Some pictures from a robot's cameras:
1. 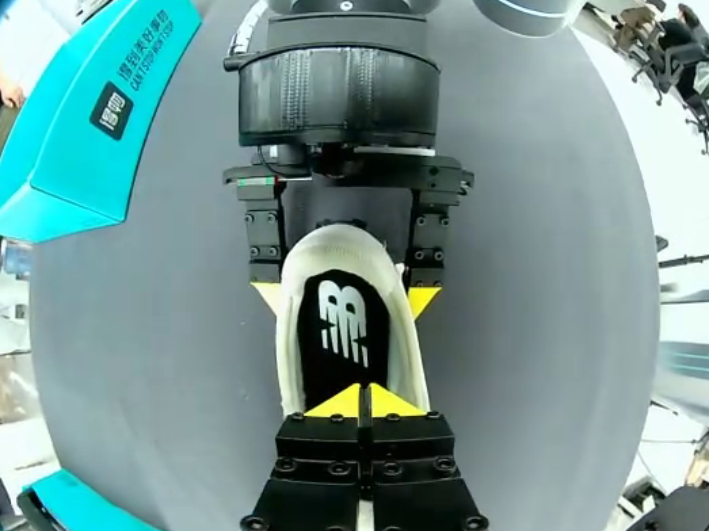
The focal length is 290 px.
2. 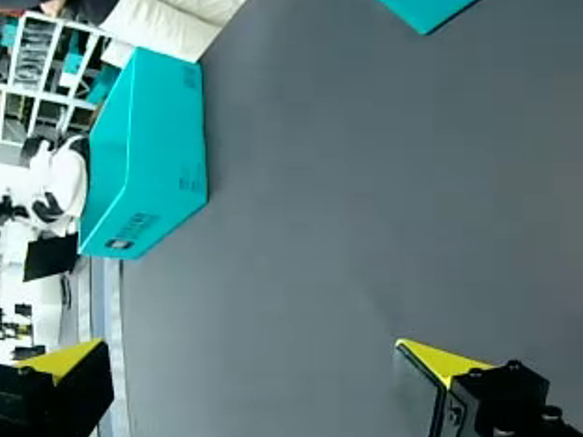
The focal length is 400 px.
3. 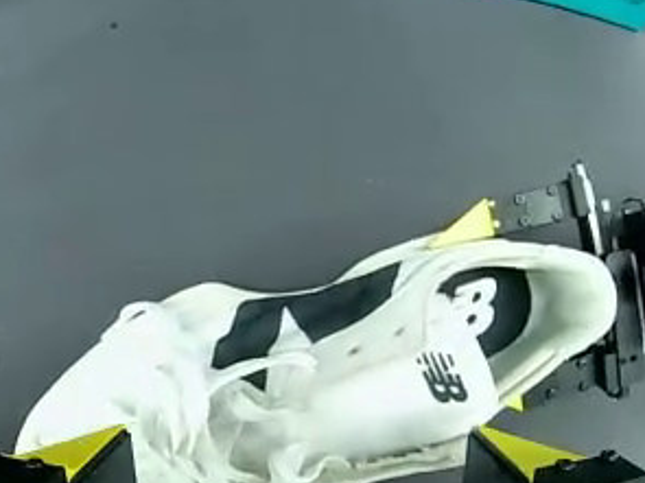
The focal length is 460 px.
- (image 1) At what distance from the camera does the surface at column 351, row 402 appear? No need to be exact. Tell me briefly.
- Maybe 92 millimetres.
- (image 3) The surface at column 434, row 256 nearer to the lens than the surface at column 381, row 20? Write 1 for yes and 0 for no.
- 1
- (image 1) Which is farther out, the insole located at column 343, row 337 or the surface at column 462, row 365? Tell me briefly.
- The surface at column 462, row 365 lies farther out.
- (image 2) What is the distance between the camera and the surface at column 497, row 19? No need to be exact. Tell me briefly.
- Around 277 millimetres.
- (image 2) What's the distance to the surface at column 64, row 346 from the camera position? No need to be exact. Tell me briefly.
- Approximately 1652 millimetres.
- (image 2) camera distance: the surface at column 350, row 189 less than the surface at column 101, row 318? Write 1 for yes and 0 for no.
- 1
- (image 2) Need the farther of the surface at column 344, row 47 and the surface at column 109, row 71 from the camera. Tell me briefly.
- It would be the surface at column 109, row 71.
